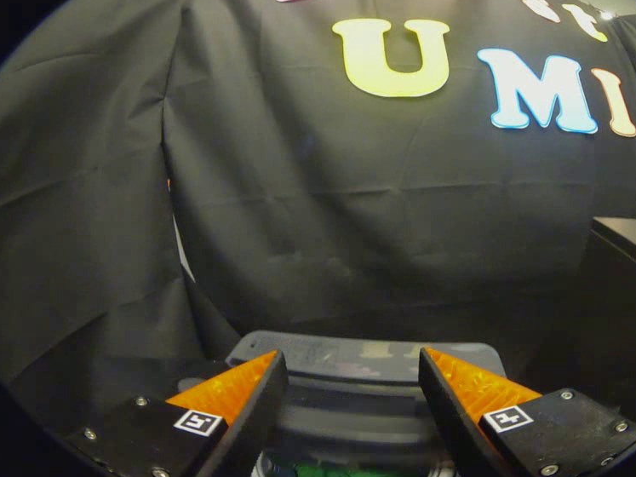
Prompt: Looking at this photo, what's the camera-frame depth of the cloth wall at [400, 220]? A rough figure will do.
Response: 27 inches

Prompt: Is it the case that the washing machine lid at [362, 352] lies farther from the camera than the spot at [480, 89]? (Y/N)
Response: N

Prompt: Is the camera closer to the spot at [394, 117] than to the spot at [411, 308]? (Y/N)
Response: Y

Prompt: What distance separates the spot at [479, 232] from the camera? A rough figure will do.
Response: 26 inches

